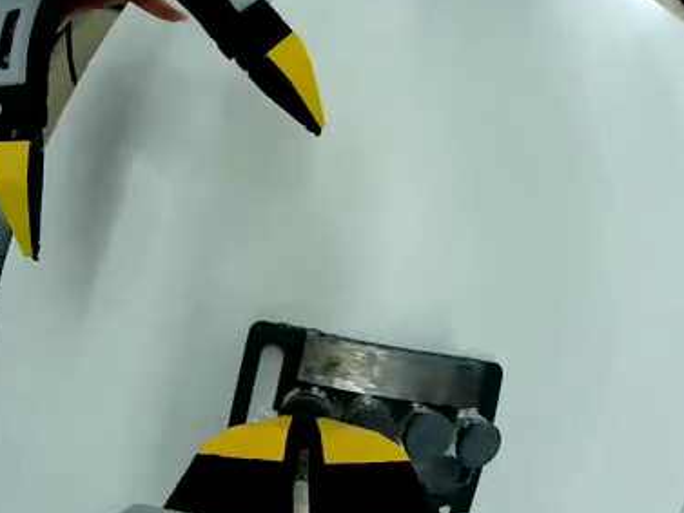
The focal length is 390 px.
From this vantage point, how far off is the spot at x=532, y=19? (in inches) 10.8 inches
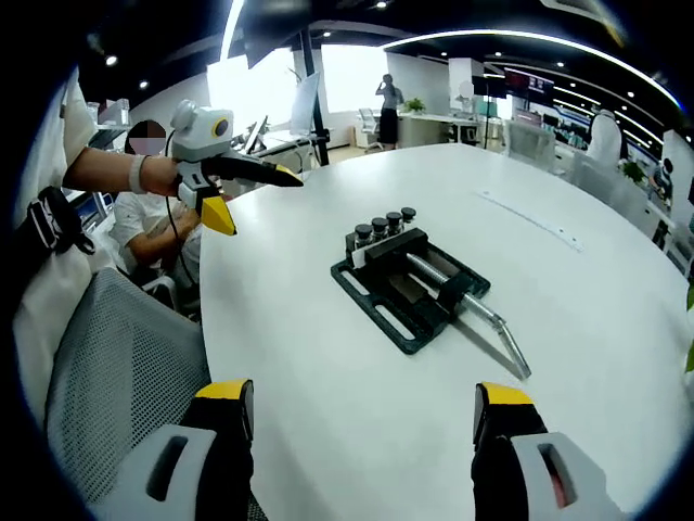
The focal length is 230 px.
From this vantage point, how far off is the spot at x=292, y=448? (in inches) 5.5 inches
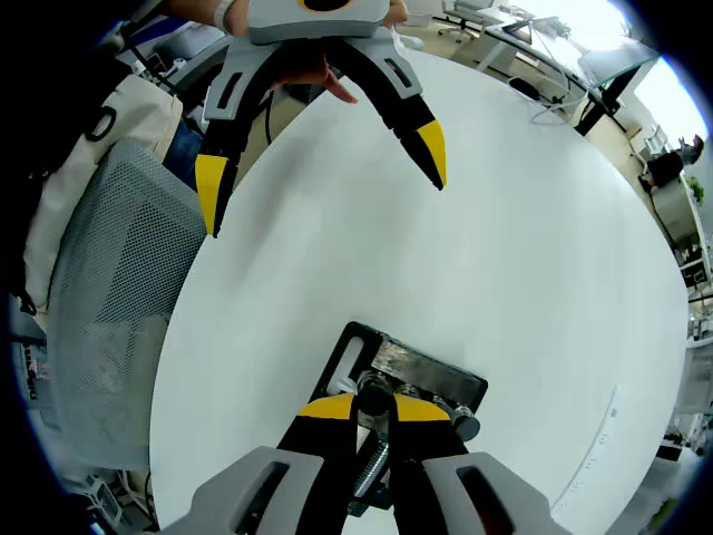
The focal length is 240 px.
From this vantage point, how far off is the spot at x=519, y=341? (in inches) 7.5 inches
